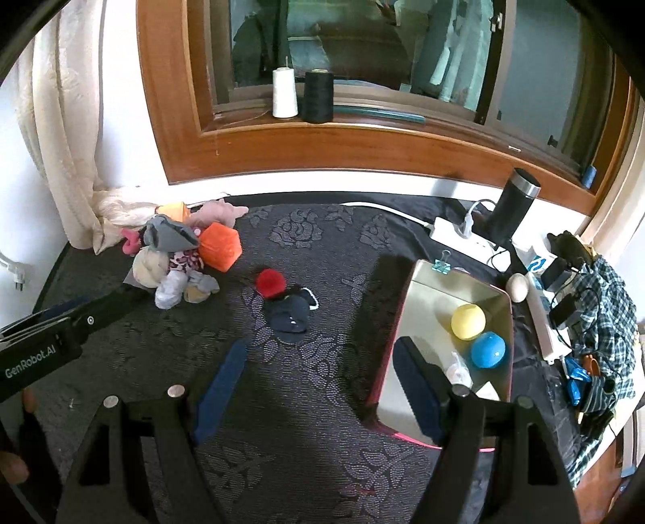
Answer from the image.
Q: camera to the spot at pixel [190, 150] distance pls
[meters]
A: About 0.418 meters from the camera.
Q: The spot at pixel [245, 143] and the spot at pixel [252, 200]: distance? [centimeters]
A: The distance is about 12.6 centimeters.
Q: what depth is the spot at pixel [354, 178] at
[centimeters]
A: The spot at pixel [354, 178] sits about 51.8 centimeters away.
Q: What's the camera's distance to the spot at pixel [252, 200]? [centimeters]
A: Maybe 50.1 centimeters.
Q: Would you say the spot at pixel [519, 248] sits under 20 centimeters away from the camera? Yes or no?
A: No
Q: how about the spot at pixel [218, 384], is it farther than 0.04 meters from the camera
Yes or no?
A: Yes
